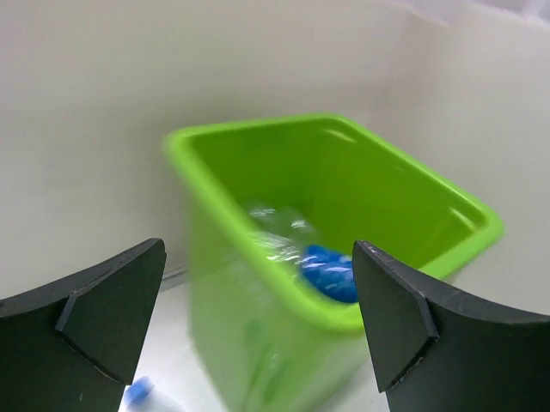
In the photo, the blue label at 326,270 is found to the right of the gripper.
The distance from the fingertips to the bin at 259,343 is 214mm.
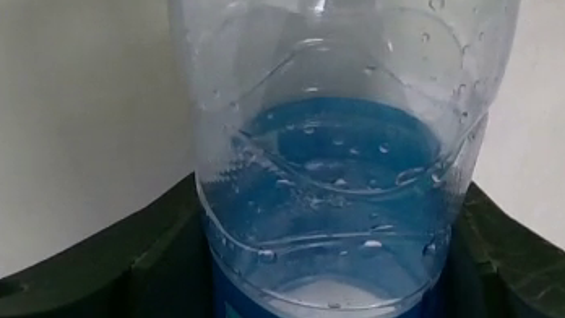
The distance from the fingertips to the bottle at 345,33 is 37mm.
